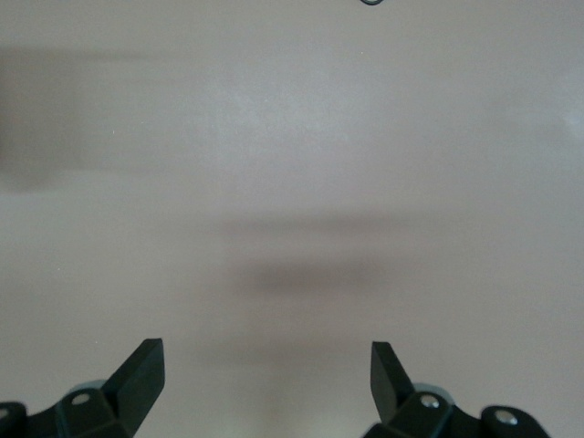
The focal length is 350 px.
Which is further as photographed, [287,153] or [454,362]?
[454,362]

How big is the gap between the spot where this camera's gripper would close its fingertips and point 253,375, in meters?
0.50

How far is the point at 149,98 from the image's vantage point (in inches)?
21.08

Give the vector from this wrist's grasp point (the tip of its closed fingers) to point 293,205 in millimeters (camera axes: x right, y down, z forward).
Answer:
(9, -83, 401)

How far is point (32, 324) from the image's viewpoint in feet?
1.95

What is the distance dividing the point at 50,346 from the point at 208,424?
12.07 inches

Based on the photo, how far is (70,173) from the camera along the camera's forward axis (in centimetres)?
55.4

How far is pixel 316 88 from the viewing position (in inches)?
21.04

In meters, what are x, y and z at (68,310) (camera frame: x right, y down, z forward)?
(-0.382, 0.153, 0.592)

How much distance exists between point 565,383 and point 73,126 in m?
0.93

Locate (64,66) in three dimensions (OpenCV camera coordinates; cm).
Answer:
(-34.7, -23.3, 52.7)

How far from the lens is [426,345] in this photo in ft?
1.99

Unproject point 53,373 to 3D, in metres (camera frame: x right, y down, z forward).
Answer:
(-0.421, 0.268, 0.611)

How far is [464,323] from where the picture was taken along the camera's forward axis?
60.0 centimetres

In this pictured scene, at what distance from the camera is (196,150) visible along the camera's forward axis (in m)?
0.55

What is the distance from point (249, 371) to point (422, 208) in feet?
1.32

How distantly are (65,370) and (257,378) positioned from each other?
0.34m

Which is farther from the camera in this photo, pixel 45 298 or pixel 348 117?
pixel 45 298

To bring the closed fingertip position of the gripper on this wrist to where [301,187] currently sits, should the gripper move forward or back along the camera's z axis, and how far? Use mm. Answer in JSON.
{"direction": "forward", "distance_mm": 396}

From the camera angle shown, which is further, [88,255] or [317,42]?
[88,255]

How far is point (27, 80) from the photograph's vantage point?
530mm

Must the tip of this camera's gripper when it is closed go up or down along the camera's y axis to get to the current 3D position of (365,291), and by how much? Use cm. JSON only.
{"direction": "down", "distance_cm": 5.9}

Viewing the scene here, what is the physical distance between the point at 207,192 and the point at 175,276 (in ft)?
0.49

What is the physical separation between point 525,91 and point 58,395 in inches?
36.44

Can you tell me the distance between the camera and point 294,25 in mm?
519
